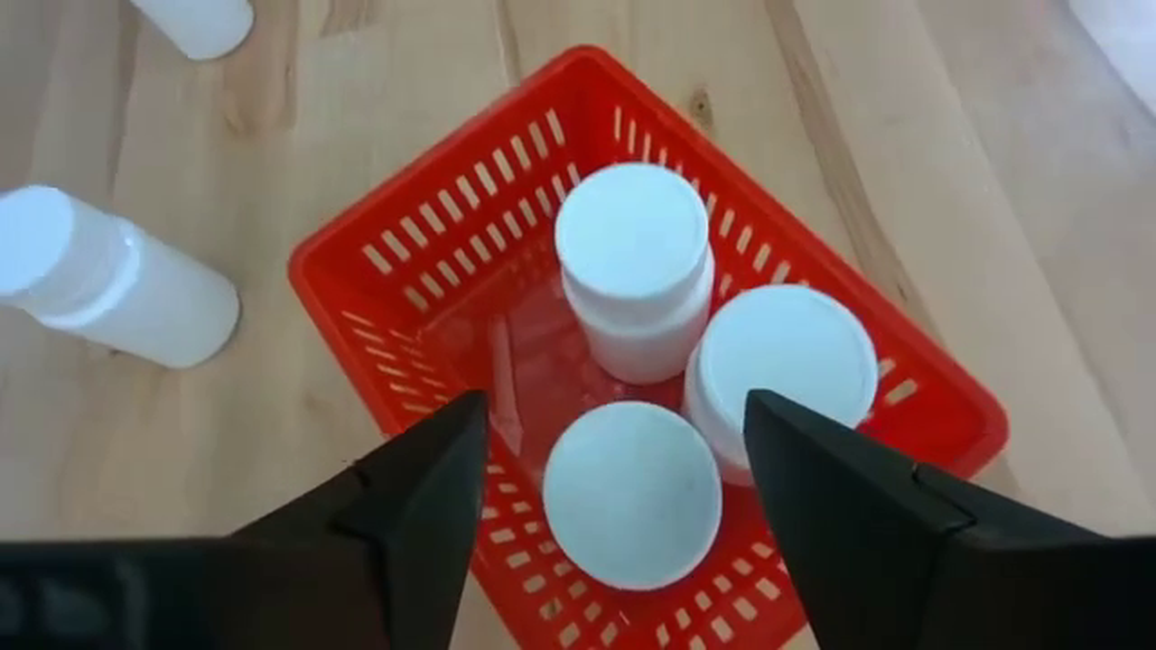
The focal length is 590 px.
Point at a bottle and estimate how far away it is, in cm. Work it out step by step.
Location: (102, 282)
Edges: (84, 337), (133, 226)
Size in the image = √((133 - 84)² + (337 - 226)²) = 121 px
Physical size ≈ 3.8 cm
Depth = focal length · physical size / size in the image = 590 · 3.8 / 121 = 18.5 cm
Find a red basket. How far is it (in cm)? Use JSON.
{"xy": [430, 259], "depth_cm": 19.2}
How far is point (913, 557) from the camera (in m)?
0.064
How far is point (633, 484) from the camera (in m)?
0.117
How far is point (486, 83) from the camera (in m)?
0.250
